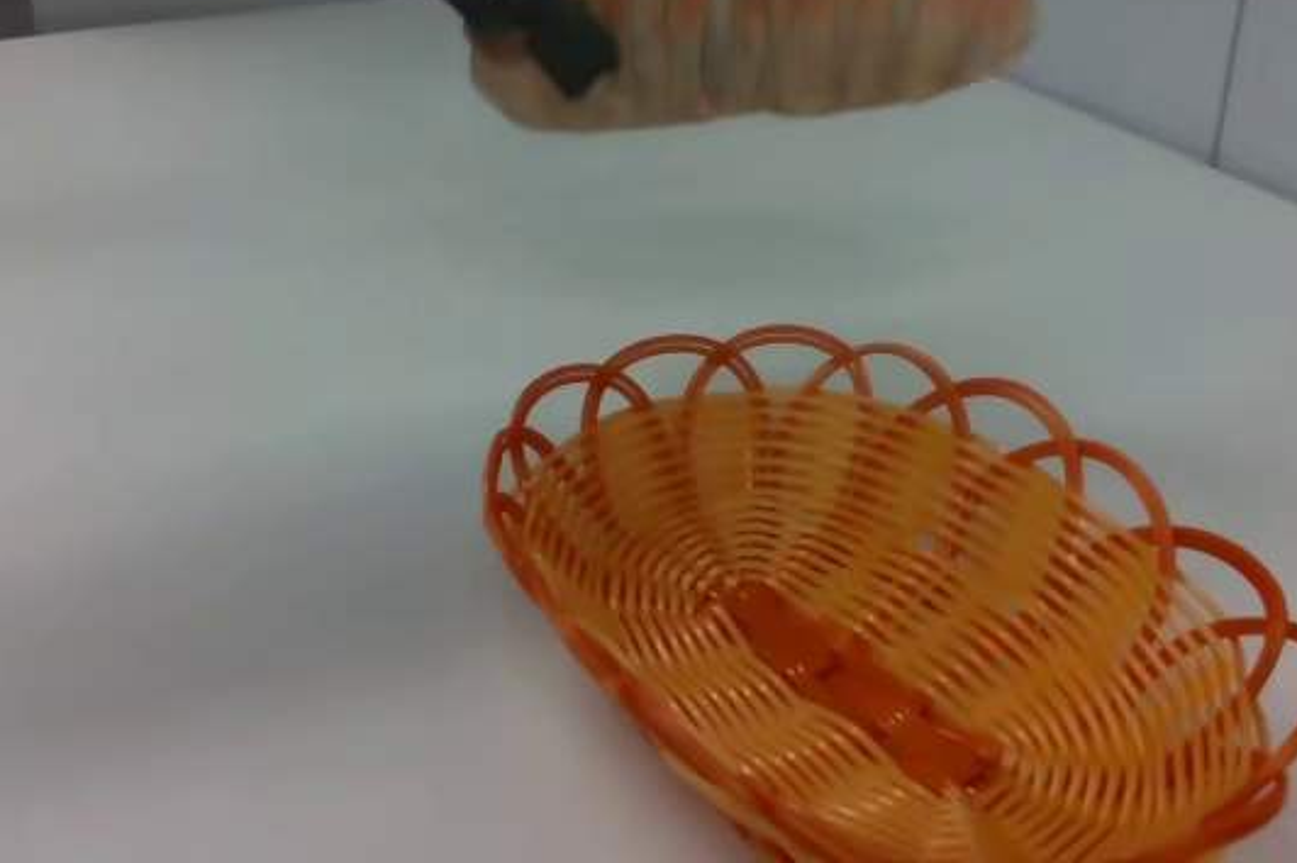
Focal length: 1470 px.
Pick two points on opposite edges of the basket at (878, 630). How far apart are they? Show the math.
Physical span ≈ 13.8 cm
Edge pixels: (532, 594), (1283, 594)
Span in the image = 1283 - 532 = 751 px
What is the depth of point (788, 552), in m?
0.342
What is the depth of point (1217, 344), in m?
0.461
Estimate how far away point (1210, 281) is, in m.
0.503
